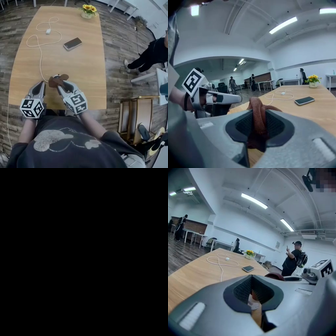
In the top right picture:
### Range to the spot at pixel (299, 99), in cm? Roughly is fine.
About 30 cm from the camera.

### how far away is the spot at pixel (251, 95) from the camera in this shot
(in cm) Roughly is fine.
Close to 343 cm.

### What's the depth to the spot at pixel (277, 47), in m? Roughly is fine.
Around 2.56 m.

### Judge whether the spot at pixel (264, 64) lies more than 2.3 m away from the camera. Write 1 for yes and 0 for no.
1

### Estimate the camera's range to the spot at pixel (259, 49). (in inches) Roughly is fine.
About 103 in from the camera.

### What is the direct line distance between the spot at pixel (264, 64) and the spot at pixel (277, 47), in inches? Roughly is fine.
65 in

